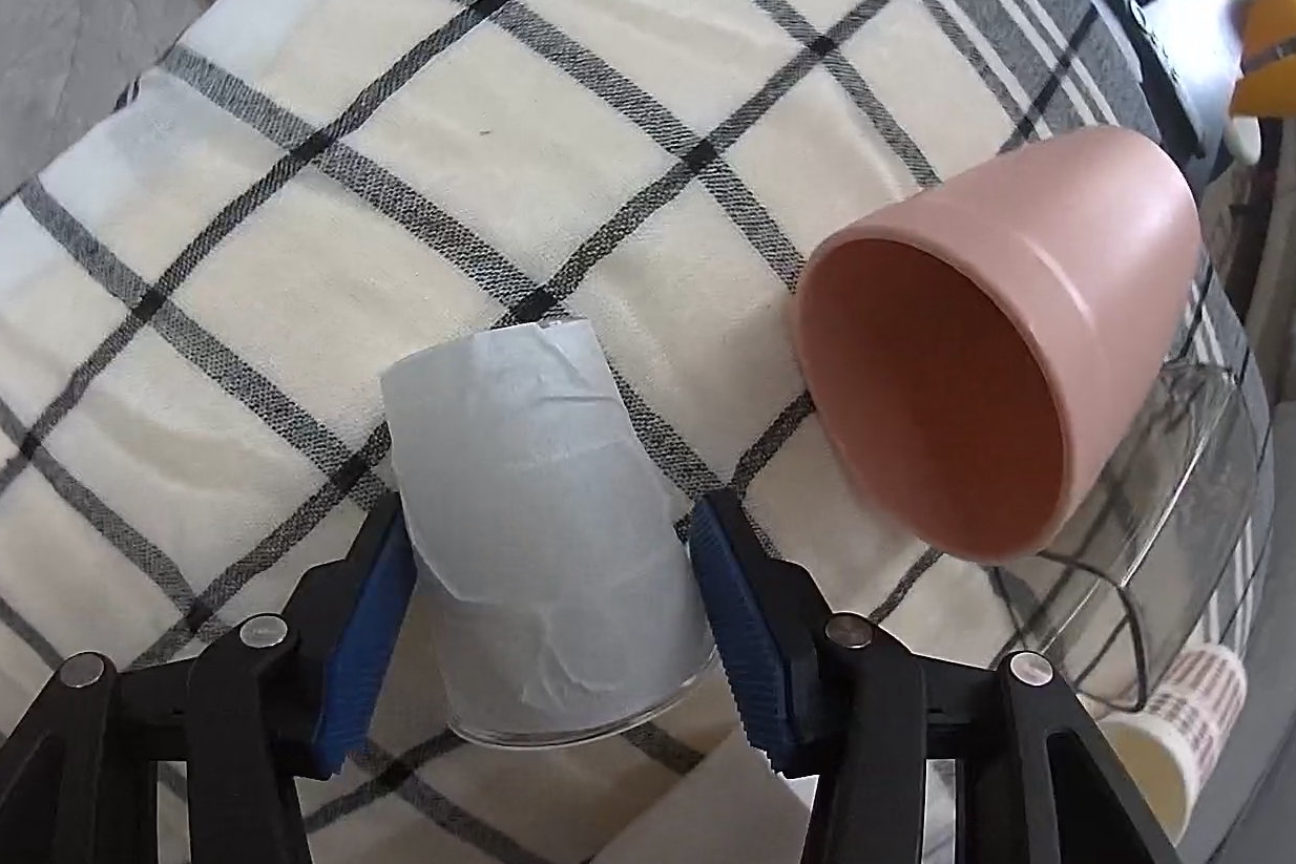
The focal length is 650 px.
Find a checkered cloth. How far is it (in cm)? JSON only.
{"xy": [618, 30], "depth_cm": 14.3}
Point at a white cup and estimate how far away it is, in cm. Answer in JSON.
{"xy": [571, 628], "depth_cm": 9.2}
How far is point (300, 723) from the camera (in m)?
0.063
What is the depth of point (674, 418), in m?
0.141
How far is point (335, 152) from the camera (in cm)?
13.4
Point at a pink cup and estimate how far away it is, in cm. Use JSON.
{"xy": [926, 396], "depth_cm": 12.7}
